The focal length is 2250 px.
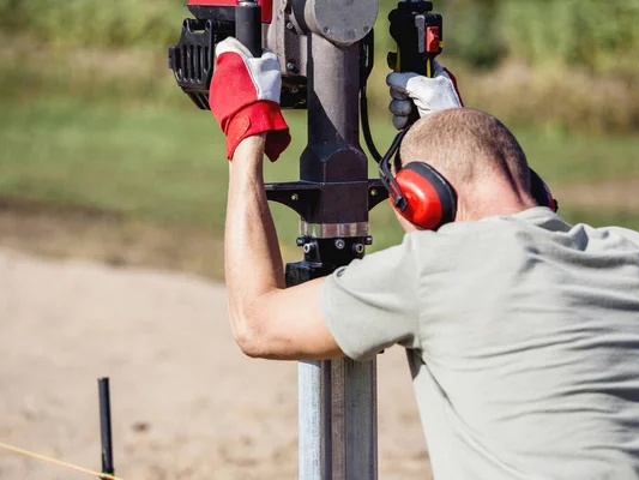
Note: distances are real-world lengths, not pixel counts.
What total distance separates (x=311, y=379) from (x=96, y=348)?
8389 millimetres

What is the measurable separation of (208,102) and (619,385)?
73.7 inches

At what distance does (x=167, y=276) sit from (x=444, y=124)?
12303 millimetres

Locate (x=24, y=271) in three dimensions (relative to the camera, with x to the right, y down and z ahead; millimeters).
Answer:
(-2195, 236, 16735)

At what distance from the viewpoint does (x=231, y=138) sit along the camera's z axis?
15.6ft

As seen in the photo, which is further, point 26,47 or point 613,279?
point 26,47

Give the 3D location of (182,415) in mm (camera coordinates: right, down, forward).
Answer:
(-676, 869, 11117)

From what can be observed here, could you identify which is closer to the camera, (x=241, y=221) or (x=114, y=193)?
(x=241, y=221)

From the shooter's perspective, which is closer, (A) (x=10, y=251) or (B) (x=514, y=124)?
(A) (x=10, y=251)

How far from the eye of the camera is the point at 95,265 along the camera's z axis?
17.2 metres

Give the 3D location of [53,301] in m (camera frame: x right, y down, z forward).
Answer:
(-1.79, 0.41, 15.10)

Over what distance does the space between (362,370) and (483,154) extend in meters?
0.97

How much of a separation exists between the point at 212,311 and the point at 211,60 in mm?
9495

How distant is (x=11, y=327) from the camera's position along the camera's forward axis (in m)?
14.1

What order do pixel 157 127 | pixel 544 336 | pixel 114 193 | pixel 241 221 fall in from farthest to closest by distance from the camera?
1. pixel 157 127
2. pixel 114 193
3. pixel 241 221
4. pixel 544 336

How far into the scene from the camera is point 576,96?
31952mm

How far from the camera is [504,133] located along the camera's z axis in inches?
165

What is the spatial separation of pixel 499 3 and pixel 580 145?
38.3 feet

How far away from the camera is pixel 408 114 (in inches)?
206

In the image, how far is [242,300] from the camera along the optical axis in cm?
450

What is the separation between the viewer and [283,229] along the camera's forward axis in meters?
19.5

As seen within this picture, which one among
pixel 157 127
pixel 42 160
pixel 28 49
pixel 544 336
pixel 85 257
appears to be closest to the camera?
pixel 544 336

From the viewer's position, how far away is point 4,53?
39.3 metres
